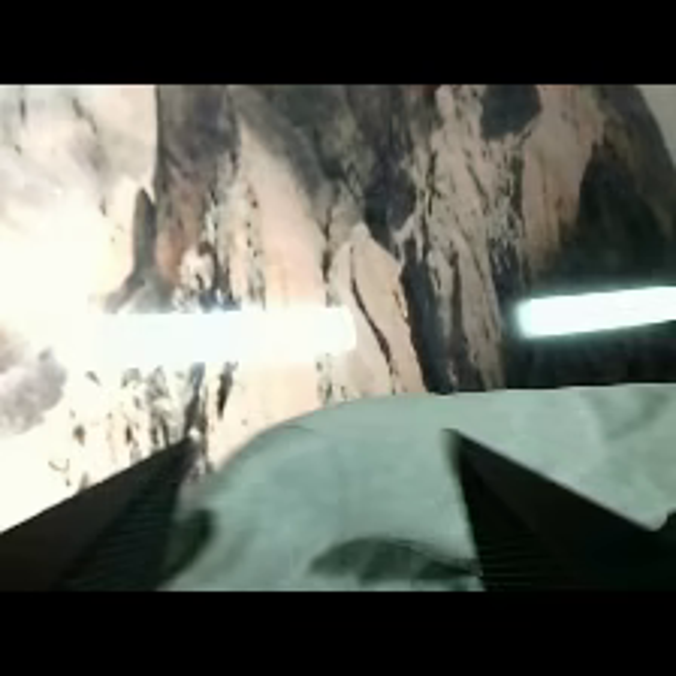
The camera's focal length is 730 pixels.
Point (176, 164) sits 0.510 meters from the camera.
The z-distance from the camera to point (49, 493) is 0.427 meters.
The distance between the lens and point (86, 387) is 0.450 meters.
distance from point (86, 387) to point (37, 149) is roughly 0.156 meters
